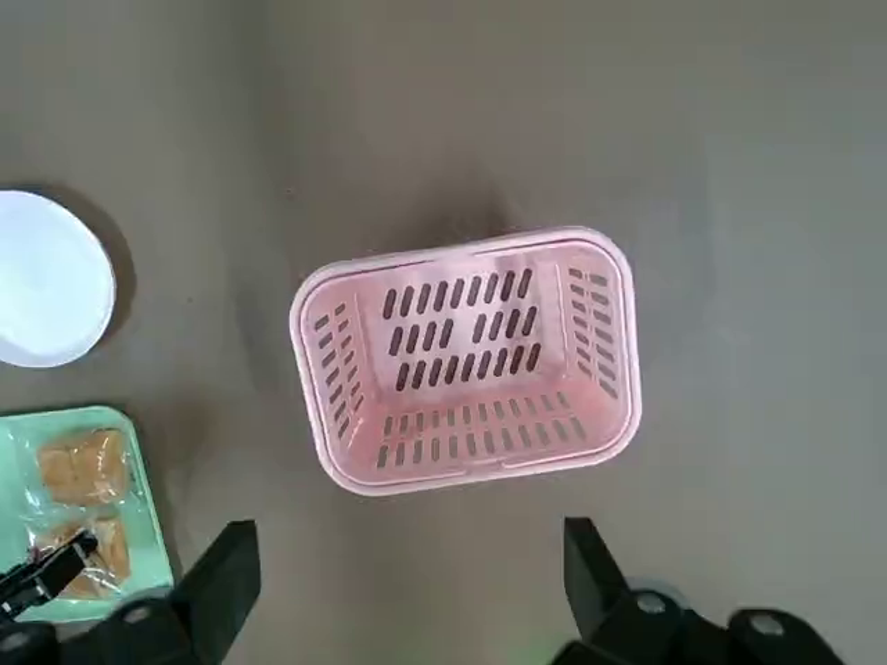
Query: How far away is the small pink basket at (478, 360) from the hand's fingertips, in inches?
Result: 17.3 inches
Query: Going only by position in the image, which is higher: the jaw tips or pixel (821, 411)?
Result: pixel (821, 411)
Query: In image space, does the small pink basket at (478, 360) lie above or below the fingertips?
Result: above
